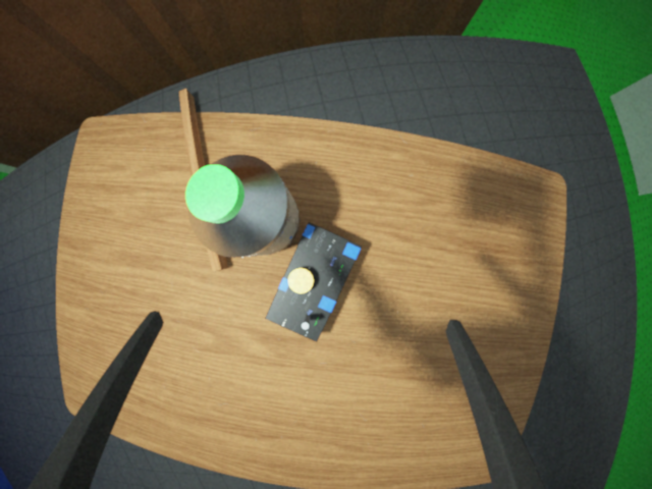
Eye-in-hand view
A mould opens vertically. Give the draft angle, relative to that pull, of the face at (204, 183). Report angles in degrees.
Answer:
~90°
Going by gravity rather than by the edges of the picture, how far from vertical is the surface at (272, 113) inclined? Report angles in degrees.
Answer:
~89°
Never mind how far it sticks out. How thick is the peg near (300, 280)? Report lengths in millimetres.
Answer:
~20 millimetres
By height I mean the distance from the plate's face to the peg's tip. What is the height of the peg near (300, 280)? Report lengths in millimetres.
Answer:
~13 millimetres
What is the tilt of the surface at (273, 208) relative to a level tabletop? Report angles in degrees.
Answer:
~53°
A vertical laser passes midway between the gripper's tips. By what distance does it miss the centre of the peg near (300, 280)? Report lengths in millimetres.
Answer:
~11 millimetres
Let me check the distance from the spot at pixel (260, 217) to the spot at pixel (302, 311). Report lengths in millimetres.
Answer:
~112 millimetres
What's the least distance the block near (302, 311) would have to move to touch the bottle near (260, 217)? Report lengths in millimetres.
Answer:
~8 millimetres
